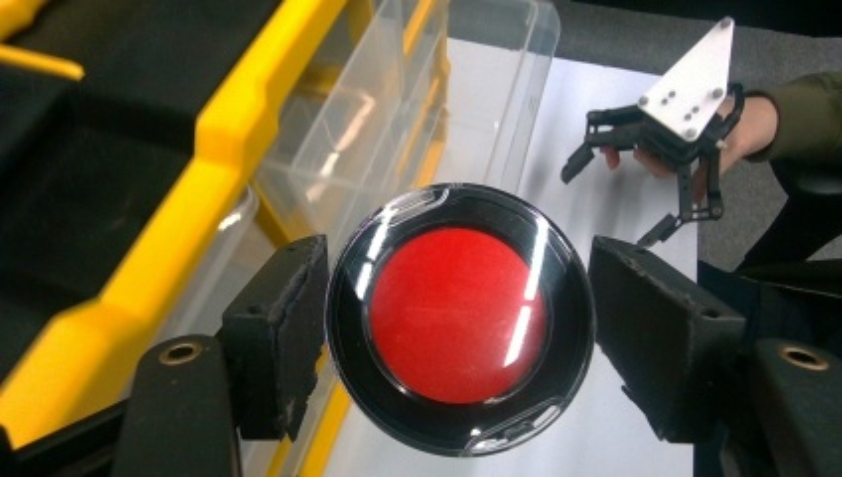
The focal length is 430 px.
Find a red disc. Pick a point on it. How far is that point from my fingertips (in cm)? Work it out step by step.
Where the fingertips would meet: pixel (457, 267), depth ≈ 11.4 cm
Red disc: pixel (457, 315), depth ≈ 8.3 cm
Ahead = object depth − fingertip depth = 8.3 − 11.4 = -3.1 cm
Right of the fingertips ≈ -0.3 cm
Down from the fingertips ≈ 0.7 cm
Straight-line distance = √(ahead² + right² + down²) = √((-3.1)² + (-0.3)² + 0.7²) = 3.2 cm
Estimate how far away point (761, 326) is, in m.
0.498
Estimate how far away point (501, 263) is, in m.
0.086
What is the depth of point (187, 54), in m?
0.147
